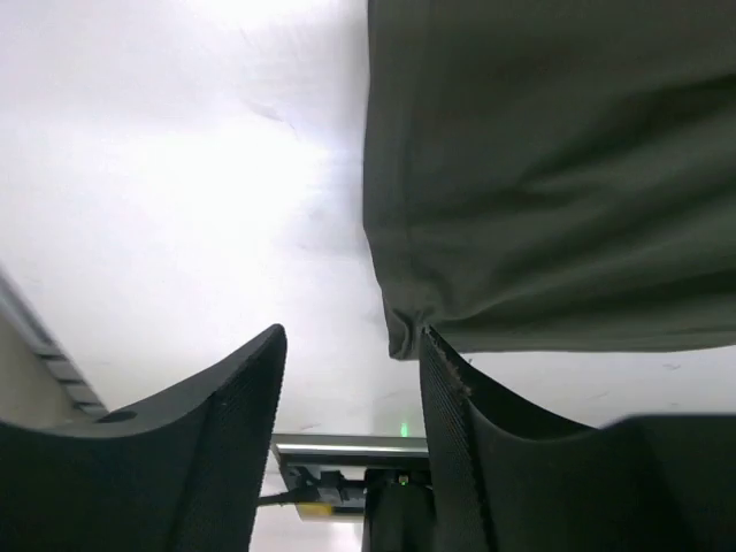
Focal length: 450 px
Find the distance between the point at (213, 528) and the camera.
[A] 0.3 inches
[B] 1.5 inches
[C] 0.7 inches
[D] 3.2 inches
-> [D]
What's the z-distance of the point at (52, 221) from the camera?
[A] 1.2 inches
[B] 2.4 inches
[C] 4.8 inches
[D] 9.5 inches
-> [D]
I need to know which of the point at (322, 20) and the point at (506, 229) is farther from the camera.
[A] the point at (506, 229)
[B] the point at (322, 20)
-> [A]
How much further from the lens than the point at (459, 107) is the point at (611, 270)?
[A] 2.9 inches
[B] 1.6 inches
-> [B]
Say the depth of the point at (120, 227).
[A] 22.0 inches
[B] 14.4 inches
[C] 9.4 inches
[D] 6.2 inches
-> [C]
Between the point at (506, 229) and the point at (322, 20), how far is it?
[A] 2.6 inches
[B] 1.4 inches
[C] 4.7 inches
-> [C]
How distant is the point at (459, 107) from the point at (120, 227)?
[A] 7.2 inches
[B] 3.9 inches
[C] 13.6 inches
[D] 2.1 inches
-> [A]
